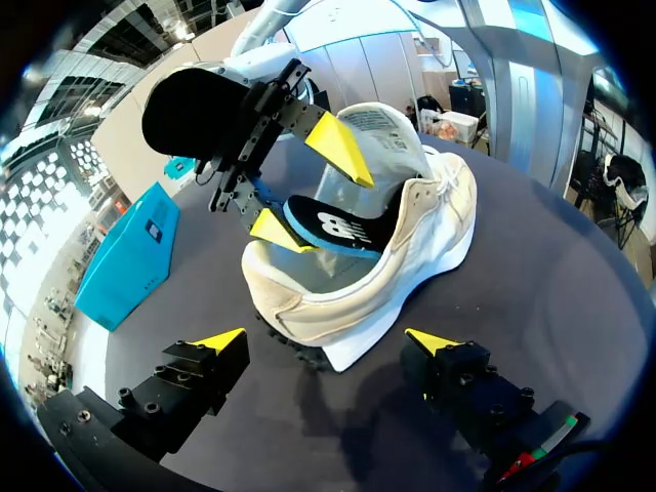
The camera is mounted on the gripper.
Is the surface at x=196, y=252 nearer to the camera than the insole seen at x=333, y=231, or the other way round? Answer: the insole seen at x=333, y=231
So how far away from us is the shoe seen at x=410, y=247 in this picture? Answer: ~0.134m
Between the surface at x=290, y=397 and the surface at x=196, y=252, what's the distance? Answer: ~0.342m
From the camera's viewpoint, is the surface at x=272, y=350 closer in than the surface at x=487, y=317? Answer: no
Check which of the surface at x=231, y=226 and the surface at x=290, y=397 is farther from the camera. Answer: the surface at x=231, y=226
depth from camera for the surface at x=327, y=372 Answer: ~0.173m
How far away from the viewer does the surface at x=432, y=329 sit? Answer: ~0.168m
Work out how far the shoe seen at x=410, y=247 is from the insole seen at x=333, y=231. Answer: ~0.053m
